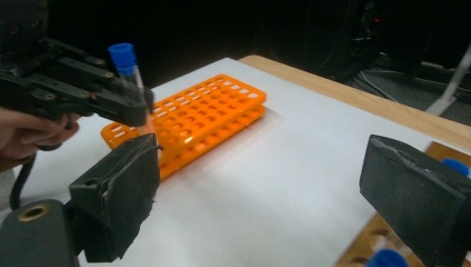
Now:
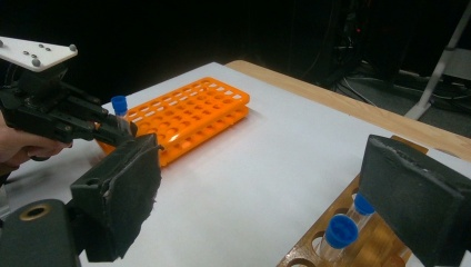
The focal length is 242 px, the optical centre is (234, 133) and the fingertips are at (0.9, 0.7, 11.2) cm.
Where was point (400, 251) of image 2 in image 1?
out of view
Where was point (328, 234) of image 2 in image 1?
[371, 266]
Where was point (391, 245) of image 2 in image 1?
out of view
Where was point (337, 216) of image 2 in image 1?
[382, 250]
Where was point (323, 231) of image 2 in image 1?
[362, 258]
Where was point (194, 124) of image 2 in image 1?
[209, 125]
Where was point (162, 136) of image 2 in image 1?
[175, 138]
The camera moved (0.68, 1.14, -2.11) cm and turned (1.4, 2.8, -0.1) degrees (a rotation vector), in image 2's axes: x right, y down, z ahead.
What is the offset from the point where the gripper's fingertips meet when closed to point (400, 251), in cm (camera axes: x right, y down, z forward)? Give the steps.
Same point in image 1: out of view, so can't triangulate
Depth ≈ 18.1 cm
Right of the camera ≈ 12.5 cm
Down from the camera ≈ 9.0 cm
From the fingertips = (right, down, depth) - fingertips = (12.5, 9.0, 18.1) - (0.9, 0.7, 11.2) = (11.6, 8.3, 6.9) cm
Would closing now pinch that exact spot? no
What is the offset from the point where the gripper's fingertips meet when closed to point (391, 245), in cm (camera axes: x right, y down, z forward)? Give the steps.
Same point in image 1: out of view, so can't triangulate
Depth ≈ 17.7 cm
Right of the camera ≈ 11.6 cm
Down from the camera ≈ 8.3 cm
From the fingertips = (right, down, depth) - fingertips = (11.6, 8.3, 17.7) - (0.9, 0.7, 11.2) = (10.7, 7.6, 6.5) cm
Would closing now pinch that exact spot? no
